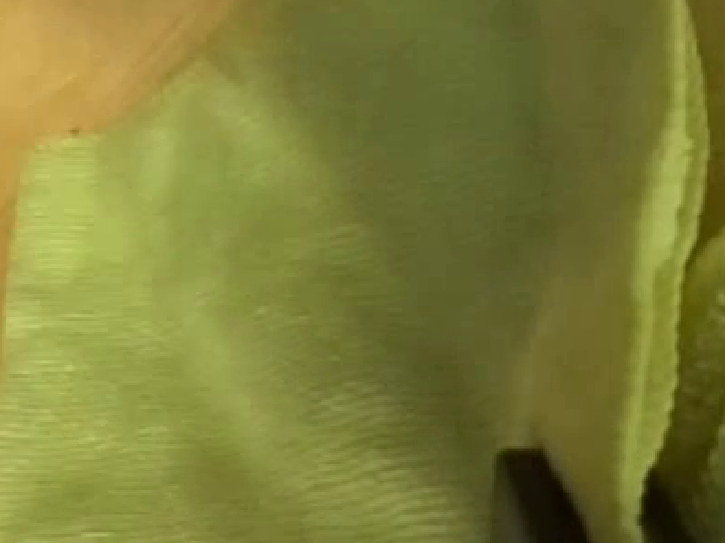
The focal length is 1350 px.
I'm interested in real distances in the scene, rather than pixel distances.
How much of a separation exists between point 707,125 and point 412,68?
4.7 centimetres

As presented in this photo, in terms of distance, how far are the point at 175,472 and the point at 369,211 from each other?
46mm

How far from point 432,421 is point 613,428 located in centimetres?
3.4

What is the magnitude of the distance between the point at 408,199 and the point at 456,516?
0.150ft

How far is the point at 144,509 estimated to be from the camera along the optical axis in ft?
0.617

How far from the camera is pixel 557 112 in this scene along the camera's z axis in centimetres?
17.7

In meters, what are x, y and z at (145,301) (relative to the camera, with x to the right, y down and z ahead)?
(-0.034, 0.005, 0.208)

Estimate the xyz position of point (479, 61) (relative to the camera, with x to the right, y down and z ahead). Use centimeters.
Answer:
(1.6, -2.9, 18.8)

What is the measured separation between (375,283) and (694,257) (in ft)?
0.157

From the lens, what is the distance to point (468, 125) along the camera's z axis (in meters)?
0.186

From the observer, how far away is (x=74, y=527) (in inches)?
7.46

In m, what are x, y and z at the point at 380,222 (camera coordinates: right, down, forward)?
(0.002, -0.007, 0.189)

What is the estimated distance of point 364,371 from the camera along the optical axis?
0.595ft

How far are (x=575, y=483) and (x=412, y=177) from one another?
0.057 metres

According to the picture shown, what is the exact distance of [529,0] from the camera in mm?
186

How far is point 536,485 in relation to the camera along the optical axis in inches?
5.96

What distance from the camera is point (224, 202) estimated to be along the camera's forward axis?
206 mm

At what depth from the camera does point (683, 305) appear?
154 mm
